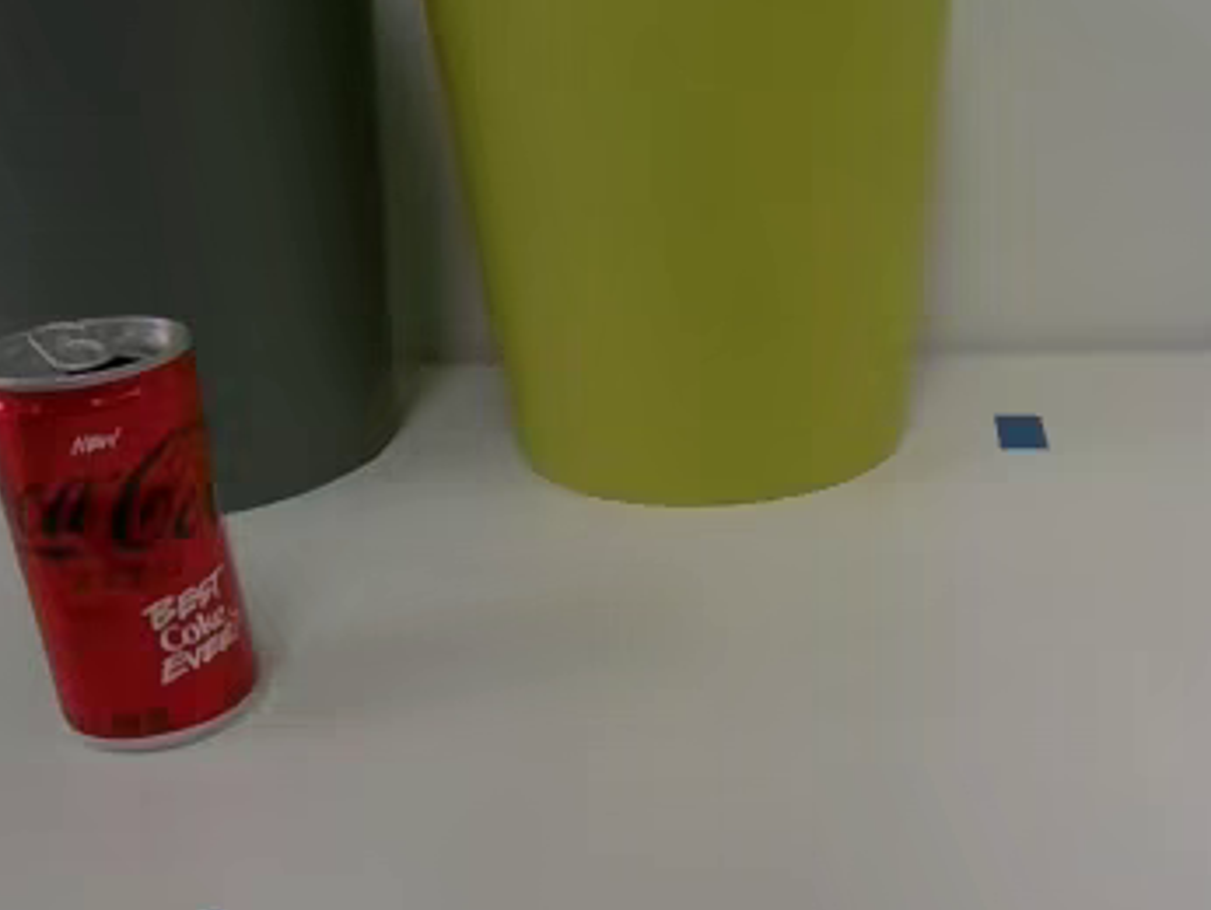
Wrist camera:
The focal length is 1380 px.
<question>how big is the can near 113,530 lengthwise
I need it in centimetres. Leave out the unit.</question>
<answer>11.1</answer>
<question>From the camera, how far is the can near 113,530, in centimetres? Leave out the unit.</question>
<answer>33.4</answer>
